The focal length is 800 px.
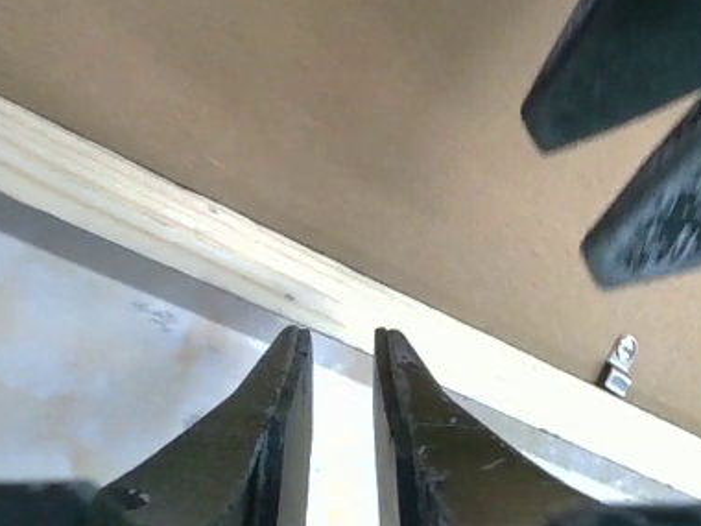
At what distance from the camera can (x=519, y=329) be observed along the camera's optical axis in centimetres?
19.5

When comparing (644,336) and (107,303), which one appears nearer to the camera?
(107,303)

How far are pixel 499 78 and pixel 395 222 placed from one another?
42 mm

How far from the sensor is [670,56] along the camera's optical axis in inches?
5.61

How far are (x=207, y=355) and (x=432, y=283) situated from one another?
5.3 cm

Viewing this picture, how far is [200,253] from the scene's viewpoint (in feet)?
0.490

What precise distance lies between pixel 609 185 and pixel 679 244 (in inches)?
3.08

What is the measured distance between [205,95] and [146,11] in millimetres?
19

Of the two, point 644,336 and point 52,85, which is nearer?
point 52,85

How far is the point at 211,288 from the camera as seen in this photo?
0.565 feet

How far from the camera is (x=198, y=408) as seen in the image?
0.174 metres

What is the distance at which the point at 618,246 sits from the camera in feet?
0.413

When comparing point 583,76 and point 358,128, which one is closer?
point 583,76

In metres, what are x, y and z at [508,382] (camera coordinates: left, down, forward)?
(-0.036, 0.027, 0.184)

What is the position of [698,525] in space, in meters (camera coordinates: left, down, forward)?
(-0.015, 0.011, 0.033)

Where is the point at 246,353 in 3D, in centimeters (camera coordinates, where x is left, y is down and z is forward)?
(2.3, 2.0, 17.7)

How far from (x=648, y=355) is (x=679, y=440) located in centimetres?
2.3

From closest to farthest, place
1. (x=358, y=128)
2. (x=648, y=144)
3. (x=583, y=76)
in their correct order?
(x=583, y=76) → (x=358, y=128) → (x=648, y=144)

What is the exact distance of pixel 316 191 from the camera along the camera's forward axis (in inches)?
6.63

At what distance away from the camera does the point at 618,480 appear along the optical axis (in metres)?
0.222

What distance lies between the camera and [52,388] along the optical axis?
0.526 feet

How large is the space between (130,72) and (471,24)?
7.7 cm

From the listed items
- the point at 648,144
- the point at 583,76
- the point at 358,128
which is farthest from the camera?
the point at 648,144
